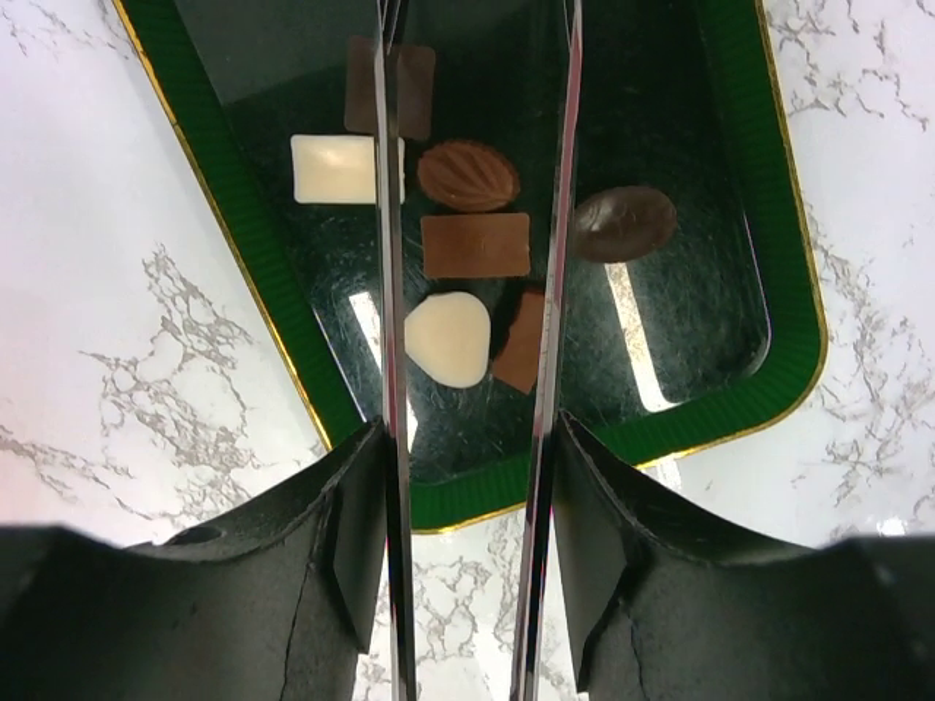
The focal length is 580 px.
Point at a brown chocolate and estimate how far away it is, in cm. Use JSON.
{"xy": [462, 244], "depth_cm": 19.2}
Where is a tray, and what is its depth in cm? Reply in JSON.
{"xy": [696, 342], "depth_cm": 22.0}
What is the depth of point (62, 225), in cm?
21.0
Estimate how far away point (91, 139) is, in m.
0.202
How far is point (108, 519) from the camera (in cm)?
24.5
